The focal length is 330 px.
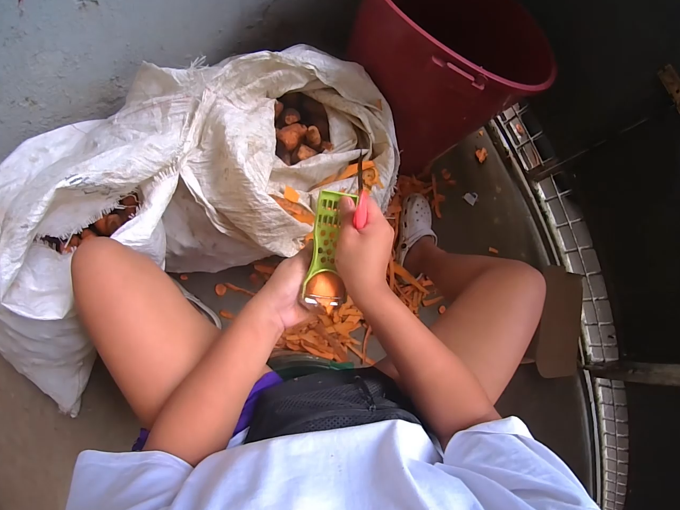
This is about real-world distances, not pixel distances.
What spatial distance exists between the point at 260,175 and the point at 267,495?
1.473 feet

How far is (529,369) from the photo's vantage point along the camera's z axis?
3.057 feet

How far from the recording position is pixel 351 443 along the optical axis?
0.259m

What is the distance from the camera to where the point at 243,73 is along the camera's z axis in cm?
52.6

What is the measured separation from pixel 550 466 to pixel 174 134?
66.4cm

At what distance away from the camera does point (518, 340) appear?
408 millimetres

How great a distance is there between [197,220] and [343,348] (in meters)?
0.474

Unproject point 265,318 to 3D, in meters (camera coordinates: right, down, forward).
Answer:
(-0.079, 0.067, 0.339)

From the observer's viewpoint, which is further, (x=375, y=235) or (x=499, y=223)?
(x=499, y=223)

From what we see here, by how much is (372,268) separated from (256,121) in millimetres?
333

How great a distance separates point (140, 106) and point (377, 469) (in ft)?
2.098

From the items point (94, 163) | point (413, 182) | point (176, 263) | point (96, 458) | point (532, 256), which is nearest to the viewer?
point (96, 458)

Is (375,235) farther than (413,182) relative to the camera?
No

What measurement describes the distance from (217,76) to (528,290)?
61.7cm

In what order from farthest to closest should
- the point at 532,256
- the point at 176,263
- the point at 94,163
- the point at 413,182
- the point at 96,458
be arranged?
the point at 532,256
the point at 413,182
the point at 176,263
the point at 94,163
the point at 96,458

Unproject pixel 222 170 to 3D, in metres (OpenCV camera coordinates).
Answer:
(-0.192, -0.141, 0.505)

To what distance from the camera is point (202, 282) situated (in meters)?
0.764

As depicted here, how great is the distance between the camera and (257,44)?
0.796 metres

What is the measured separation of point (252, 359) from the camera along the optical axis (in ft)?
1.085

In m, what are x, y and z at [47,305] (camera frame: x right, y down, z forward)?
(-0.449, 0.075, 0.350)

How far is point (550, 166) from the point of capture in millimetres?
905

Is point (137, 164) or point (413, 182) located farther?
point (413, 182)

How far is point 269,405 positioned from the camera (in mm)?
333
